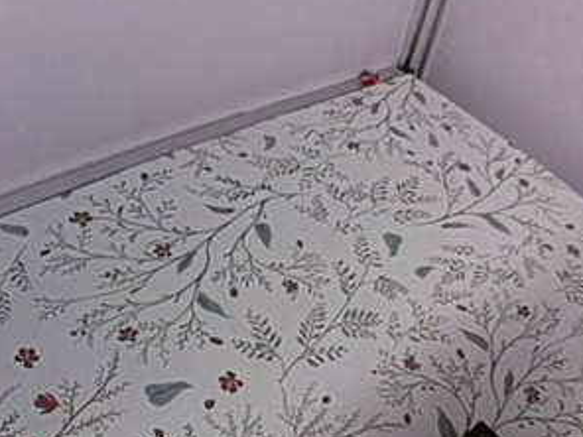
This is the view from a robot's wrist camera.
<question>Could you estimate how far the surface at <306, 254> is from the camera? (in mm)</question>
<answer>564 mm</answer>
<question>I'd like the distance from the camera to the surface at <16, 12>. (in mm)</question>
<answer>463 mm</answer>
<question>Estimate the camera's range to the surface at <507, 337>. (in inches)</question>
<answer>21.4 in</answer>
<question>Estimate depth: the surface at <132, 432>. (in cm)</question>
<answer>40.7 cm</answer>
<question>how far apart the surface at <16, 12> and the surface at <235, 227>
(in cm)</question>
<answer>25.2 cm</answer>
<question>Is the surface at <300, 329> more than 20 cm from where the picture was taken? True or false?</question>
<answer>True</answer>
